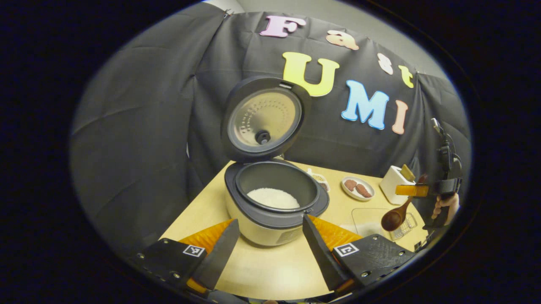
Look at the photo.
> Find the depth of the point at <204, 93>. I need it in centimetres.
69.0 centimetres
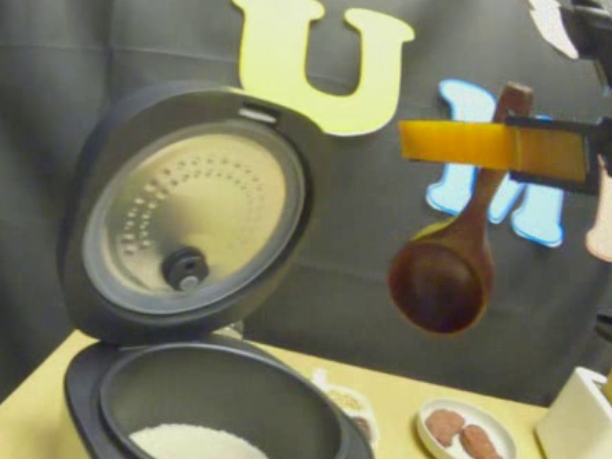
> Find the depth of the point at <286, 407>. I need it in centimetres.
43.0 centimetres
